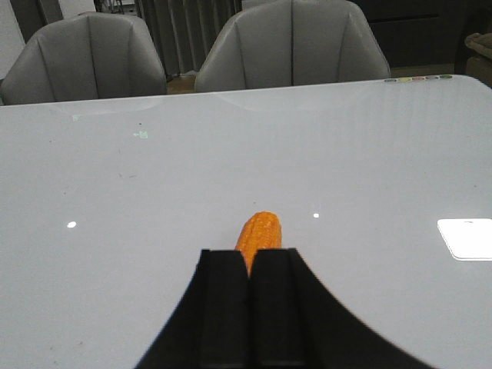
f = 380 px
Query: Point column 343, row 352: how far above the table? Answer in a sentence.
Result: Its height is 186 mm.
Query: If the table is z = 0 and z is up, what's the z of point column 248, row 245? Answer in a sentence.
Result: Its height is 48 mm.
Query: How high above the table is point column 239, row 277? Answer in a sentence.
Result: It's 180 mm up.
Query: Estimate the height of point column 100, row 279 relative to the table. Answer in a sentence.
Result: Its height is 0 mm.
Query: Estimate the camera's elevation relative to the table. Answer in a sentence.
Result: It's 253 mm up.
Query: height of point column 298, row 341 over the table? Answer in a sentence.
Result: Its height is 181 mm.
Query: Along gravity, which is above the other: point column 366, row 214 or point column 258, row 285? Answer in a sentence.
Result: It's point column 258, row 285.
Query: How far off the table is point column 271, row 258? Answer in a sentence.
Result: Its height is 177 mm.
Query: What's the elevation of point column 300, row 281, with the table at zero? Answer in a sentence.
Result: Its height is 180 mm.
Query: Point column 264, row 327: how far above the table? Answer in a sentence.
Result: Its height is 181 mm.
